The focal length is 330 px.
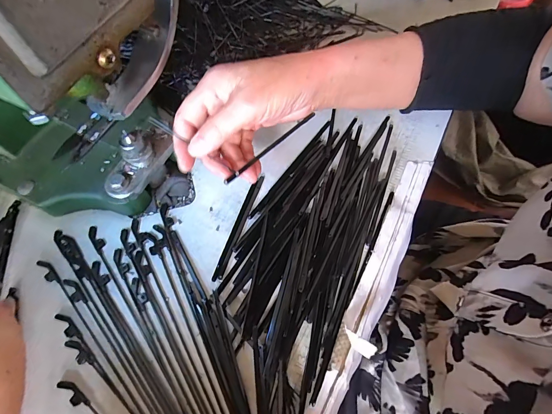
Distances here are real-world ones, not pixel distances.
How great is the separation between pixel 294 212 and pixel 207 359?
0.133 meters

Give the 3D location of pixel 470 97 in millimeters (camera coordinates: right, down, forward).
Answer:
(185, -104, 310)

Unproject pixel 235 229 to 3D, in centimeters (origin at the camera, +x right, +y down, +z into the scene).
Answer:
(-3.5, 2.0, 28.2)

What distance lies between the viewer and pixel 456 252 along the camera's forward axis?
14.92 inches

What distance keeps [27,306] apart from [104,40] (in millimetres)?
217

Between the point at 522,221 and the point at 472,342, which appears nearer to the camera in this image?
the point at 472,342

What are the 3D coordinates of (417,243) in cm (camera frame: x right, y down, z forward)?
(16.9, 4.4, 39.0)

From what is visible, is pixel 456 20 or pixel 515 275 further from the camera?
pixel 456 20

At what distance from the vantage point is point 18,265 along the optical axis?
0.894 ft

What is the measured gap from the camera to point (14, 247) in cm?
28.0

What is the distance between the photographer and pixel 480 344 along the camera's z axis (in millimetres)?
211

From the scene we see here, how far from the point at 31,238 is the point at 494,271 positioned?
37.0 centimetres

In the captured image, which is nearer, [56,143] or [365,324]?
[365,324]

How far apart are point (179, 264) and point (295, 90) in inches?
6.54

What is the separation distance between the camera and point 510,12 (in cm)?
28.1

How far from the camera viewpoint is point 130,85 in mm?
228

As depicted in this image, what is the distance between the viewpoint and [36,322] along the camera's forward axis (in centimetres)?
25.0

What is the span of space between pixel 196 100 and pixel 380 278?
0.200 m

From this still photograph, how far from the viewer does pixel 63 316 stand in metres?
0.253

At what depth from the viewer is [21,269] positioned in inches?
10.67

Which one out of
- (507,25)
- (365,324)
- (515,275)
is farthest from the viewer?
(507,25)

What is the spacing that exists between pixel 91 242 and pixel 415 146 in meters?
0.308

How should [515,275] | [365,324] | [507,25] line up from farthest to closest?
[507,25] → [365,324] → [515,275]
